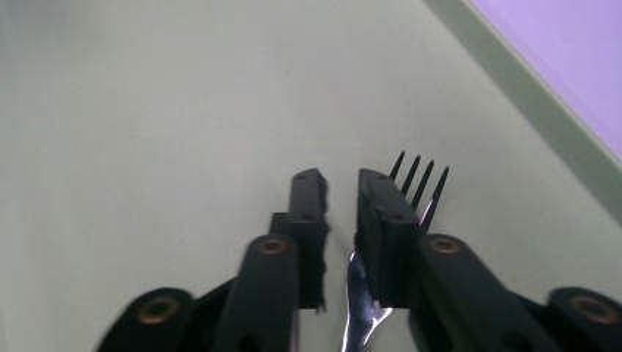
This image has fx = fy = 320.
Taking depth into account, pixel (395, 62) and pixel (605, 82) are 9.2 cm apart.
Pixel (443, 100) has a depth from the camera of 14.5 cm.
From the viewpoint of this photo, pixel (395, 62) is 15.4 cm away.
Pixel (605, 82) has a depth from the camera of 14.1 cm.
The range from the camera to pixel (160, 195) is 15.0 cm.
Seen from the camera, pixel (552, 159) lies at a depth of 13.2 cm.
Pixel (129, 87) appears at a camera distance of 17.1 cm.
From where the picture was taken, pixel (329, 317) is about 12.3 cm away.
